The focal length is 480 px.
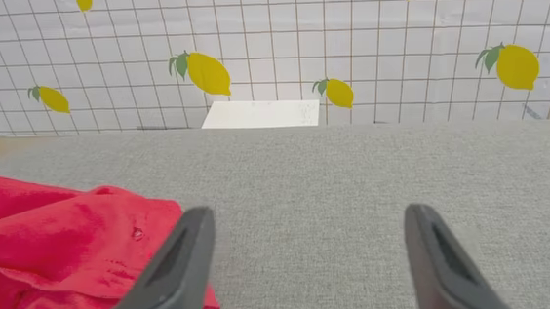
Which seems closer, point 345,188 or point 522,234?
point 522,234

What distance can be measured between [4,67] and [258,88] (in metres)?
0.526

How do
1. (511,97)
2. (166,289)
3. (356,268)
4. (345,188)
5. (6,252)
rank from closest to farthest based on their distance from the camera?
(166,289), (6,252), (356,268), (345,188), (511,97)

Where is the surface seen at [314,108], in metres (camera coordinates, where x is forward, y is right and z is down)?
(0.939, 0.077, -0.091)

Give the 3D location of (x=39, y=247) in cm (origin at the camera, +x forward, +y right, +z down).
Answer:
(21.8, -10.8, 4.2)

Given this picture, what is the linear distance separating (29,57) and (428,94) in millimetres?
801

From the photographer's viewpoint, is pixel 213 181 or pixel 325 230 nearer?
pixel 325 230

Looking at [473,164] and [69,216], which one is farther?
[473,164]

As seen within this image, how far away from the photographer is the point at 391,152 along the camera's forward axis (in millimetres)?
397

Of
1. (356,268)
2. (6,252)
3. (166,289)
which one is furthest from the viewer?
(356,268)

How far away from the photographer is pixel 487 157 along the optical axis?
14.79 inches

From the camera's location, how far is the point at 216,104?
988 millimetres

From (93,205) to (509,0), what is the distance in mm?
833

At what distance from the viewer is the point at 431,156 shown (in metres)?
0.386

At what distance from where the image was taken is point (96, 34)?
3.086 feet

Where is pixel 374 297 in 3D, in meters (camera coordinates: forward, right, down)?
(0.263, 0.056, 0.081)

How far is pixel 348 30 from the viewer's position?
0.889 m

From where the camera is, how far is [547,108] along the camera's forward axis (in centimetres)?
92.8

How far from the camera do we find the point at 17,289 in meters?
0.211

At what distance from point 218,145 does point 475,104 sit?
0.686m

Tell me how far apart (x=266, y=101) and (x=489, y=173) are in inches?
26.13

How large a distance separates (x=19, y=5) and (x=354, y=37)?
2.077 feet

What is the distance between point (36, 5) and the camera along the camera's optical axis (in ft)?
3.012
